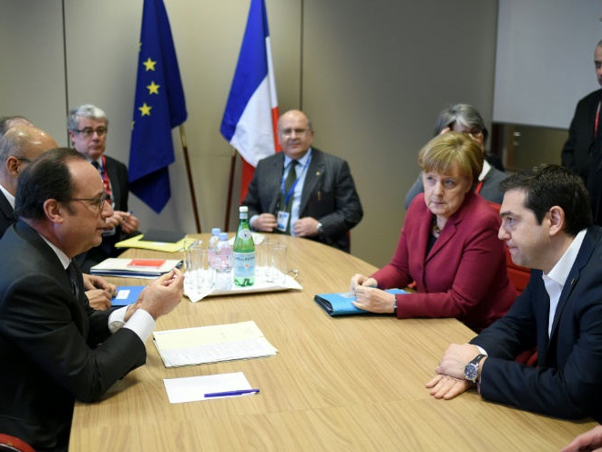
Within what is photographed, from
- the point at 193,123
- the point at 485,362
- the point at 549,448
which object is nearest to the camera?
the point at 549,448

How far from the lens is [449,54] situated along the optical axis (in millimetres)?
5980

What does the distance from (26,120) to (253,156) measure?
1.98m

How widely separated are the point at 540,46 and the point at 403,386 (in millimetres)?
4386

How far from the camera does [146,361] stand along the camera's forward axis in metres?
2.07

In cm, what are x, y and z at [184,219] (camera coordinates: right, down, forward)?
(-98, -6, 568)

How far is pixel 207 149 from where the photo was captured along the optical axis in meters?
5.60

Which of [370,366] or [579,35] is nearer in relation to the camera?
[370,366]

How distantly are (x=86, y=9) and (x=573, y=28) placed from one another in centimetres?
368

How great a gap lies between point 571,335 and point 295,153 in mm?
3020

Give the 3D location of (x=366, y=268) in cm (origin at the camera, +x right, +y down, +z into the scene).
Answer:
(32, 21, 330)

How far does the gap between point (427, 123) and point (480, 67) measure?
0.70 metres

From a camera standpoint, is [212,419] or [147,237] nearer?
[212,419]

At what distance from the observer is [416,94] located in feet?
19.6

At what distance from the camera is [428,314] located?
2.49 meters

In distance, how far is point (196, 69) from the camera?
215 inches

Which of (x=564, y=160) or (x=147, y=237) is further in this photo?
(x=564, y=160)

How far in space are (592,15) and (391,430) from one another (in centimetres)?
424

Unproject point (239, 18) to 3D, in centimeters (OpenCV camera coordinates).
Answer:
(-49, -167, 546)

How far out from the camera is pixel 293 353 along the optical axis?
2.15 m

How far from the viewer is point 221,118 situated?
5553 mm

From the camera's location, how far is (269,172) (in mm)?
4684

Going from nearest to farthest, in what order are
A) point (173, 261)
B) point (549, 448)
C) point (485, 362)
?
point (549, 448) < point (485, 362) < point (173, 261)
